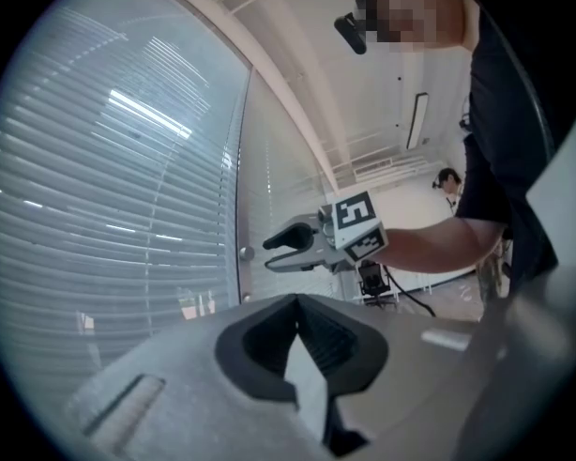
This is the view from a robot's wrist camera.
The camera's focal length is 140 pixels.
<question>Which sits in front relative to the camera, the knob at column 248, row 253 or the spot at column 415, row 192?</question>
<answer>the knob at column 248, row 253</answer>
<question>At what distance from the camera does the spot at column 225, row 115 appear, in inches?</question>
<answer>14.3 inches</answer>
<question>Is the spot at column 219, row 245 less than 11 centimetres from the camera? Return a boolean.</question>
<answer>false</answer>
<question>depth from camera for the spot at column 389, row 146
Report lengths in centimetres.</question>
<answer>235.2 centimetres</answer>
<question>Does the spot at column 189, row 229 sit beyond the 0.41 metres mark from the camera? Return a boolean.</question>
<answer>false</answer>
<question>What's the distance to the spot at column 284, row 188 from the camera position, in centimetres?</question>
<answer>63.2 centimetres</answer>
